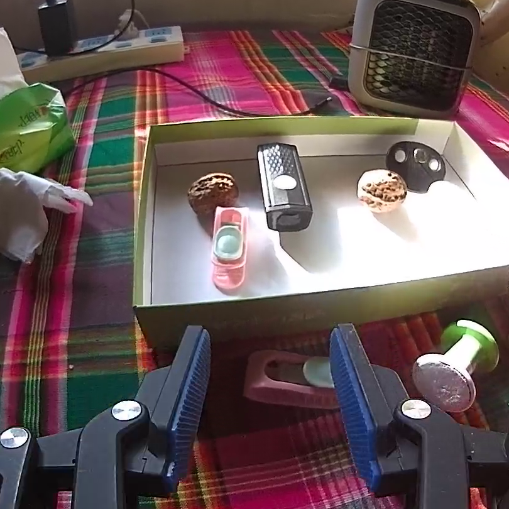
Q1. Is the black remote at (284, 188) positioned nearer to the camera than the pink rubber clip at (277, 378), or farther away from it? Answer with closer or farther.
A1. farther

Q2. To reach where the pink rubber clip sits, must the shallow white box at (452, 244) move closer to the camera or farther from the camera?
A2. closer

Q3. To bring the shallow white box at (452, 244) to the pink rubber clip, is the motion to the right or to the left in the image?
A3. left

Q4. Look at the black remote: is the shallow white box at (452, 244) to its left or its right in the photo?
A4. right

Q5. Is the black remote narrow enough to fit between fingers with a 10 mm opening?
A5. nope

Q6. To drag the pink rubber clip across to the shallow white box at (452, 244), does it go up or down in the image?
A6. up

